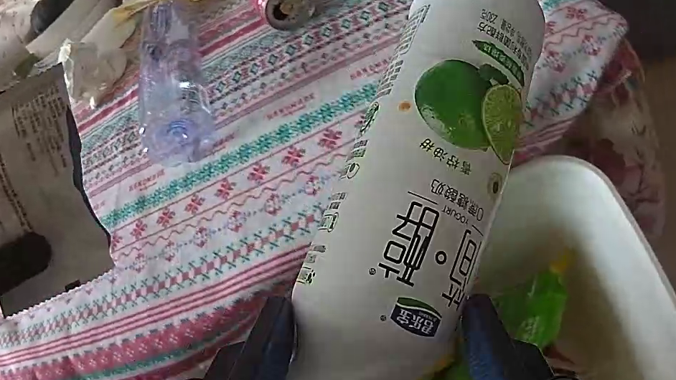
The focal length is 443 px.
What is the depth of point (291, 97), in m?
0.331
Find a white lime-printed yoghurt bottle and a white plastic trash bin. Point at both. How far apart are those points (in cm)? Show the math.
White lime-printed yoghurt bottle: at (419, 206), depth ≈ 10.8 cm
White plastic trash bin: at (627, 263), depth ≈ 26.9 cm
Gap across the image ≈ 16.8 cm
Depth gap = 26.9 - 10.8 = 16.1 cm
Total distance = √(gap across the image² + depth gap²) = √(16.8² + 16.1²) = 23.3 cm
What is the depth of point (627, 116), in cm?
30.5
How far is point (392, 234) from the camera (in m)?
0.106
